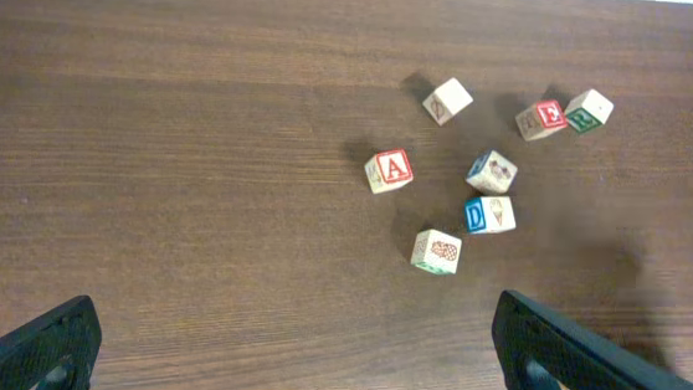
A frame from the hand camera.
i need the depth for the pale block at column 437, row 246 From the lens, the pale block at column 437, row 246 is about 0.353 m away.
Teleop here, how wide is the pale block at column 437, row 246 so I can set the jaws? The pale block at column 437, row 246 measures 0.038 m across.
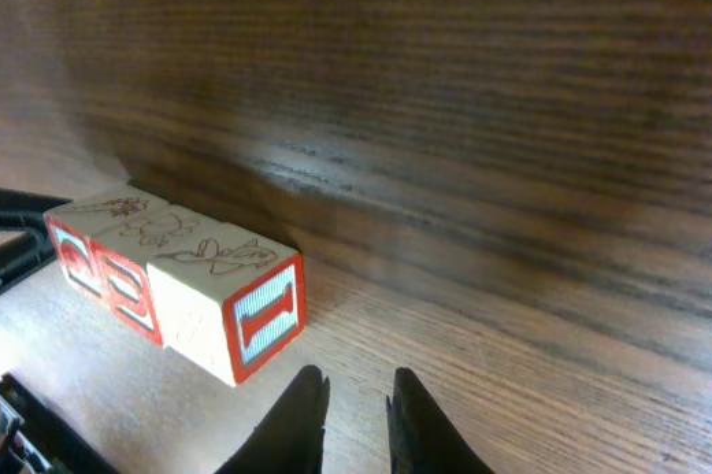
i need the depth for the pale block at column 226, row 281 From the lens, the pale block at column 226, row 281 is about 0.113 m away.
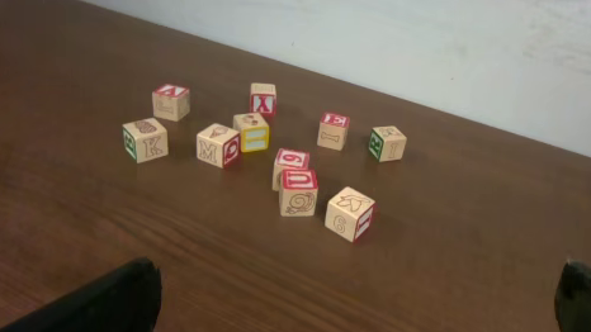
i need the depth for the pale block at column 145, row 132 From the lens, the pale block at column 145, row 132 is about 0.390 m away.
